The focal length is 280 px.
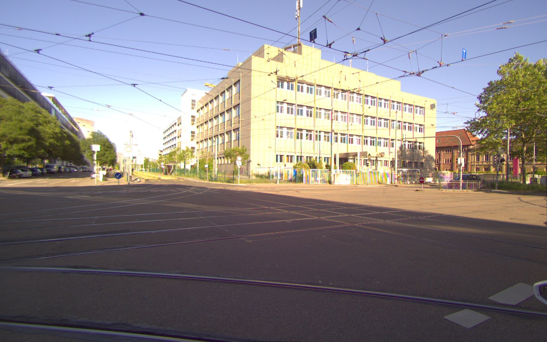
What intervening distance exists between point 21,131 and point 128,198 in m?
30.5

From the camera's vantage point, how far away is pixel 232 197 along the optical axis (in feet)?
58.0

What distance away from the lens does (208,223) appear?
8633 millimetres

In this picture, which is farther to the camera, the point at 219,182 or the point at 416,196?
the point at 219,182

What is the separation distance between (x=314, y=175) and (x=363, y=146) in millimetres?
27769

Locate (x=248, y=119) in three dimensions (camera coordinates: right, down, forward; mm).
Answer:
(-4972, -9490, 51501)

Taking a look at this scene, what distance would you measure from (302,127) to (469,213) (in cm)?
4739

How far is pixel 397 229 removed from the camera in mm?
7870

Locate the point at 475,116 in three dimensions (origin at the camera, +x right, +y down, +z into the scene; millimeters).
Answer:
(24406, -6586, 34270)

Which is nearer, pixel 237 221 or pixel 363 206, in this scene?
pixel 237 221

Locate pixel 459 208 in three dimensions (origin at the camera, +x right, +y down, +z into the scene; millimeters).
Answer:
(8288, 1521, 12633)

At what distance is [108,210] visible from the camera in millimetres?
11455

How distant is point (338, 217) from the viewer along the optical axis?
1017 centimetres

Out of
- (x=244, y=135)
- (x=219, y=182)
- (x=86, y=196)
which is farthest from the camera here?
(x=244, y=135)

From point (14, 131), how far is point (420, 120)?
8440 centimetres

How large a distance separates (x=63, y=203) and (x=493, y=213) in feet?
64.3

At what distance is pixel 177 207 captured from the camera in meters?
12.3

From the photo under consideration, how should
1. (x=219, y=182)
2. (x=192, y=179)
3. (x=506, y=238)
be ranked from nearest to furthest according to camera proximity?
(x=506, y=238)
(x=219, y=182)
(x=192, y=179)

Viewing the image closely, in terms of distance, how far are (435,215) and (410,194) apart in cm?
1063

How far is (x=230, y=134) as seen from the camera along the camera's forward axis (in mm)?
59250

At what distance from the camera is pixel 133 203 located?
13938 millimetres

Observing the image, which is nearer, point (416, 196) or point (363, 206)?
point (363, 206)

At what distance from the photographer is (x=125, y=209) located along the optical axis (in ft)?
37.9
